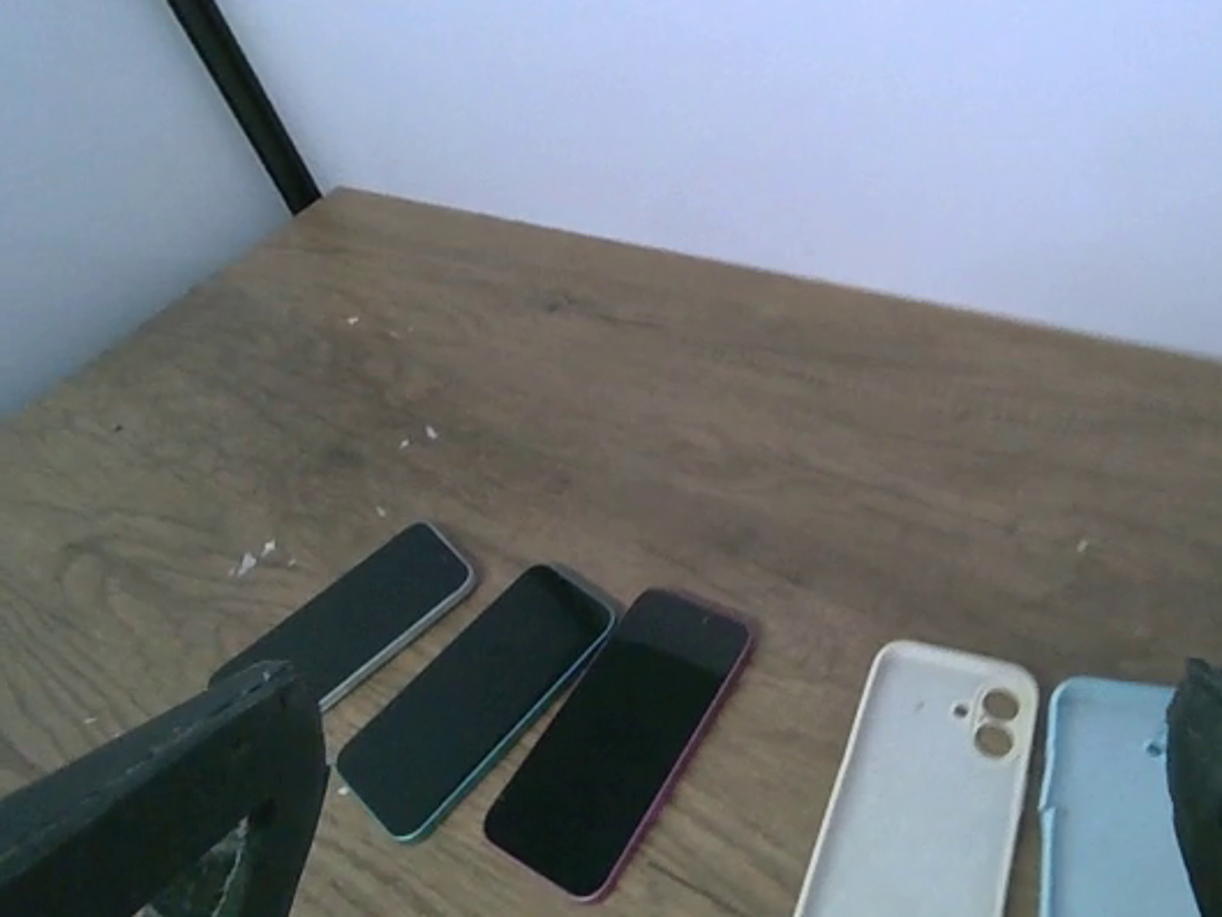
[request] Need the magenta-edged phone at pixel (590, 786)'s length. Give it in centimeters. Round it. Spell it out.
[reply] fifteen centimetres
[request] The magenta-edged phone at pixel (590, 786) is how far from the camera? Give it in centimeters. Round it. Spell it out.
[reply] forty-one centimetres
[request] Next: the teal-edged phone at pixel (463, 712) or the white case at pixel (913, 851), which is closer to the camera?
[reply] the white case
